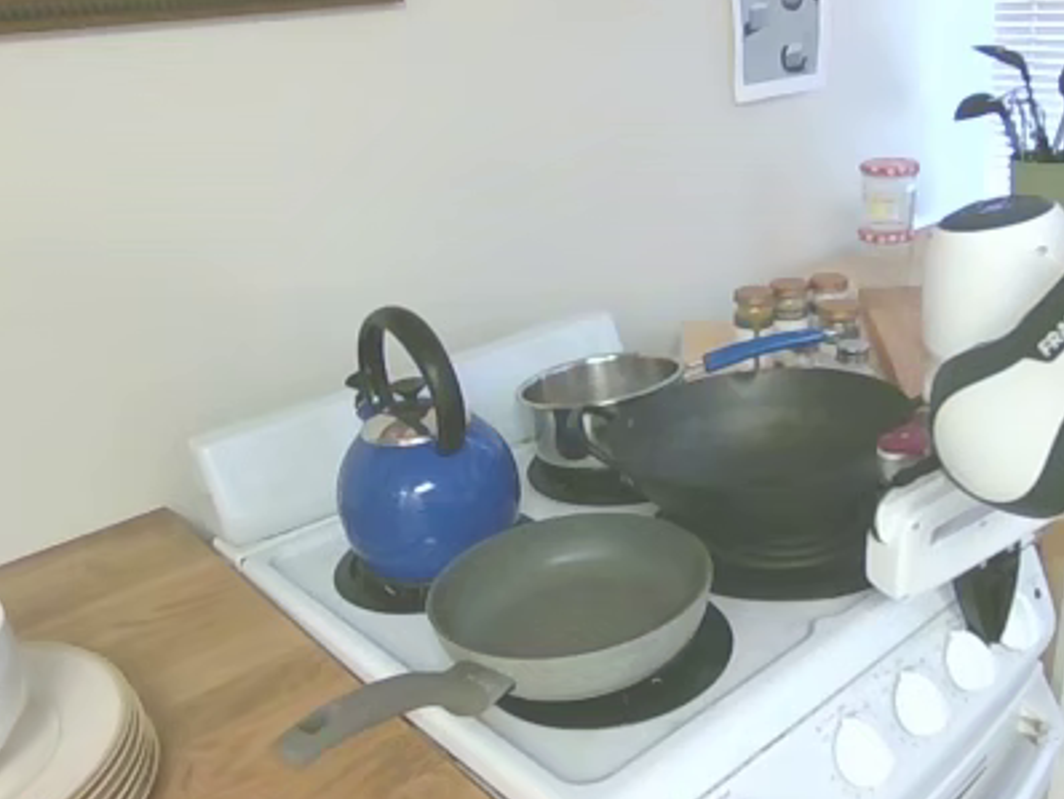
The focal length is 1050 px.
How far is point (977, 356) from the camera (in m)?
0.548
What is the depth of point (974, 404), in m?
0.546
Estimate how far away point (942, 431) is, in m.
0.570
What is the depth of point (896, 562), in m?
0.695
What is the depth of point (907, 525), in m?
0.684
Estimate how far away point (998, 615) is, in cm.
78.6
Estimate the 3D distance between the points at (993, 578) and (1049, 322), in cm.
31.5
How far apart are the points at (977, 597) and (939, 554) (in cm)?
8.4
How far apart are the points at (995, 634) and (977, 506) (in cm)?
13.6
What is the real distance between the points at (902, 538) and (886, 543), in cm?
1.5
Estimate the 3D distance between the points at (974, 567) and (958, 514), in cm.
6.3
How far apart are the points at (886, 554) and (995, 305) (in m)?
0.182
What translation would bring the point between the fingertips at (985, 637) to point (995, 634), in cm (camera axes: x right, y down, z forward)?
0.3, -0.5, -1.4
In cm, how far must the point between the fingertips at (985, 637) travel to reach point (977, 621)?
2.8
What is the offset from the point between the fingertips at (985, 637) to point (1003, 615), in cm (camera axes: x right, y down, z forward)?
0.8, -2.0, -1.8
